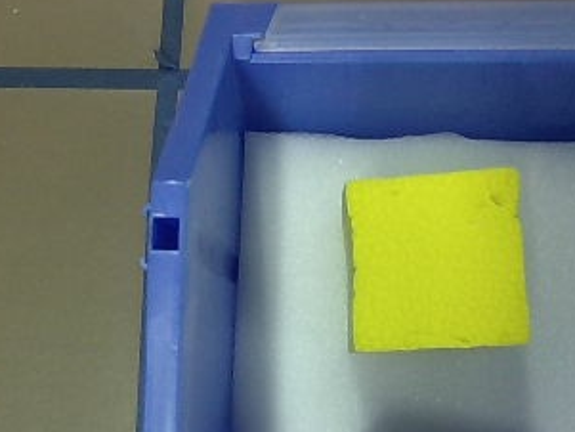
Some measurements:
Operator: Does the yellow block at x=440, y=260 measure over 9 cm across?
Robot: No.
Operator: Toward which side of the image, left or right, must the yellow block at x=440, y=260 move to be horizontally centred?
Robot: Left.
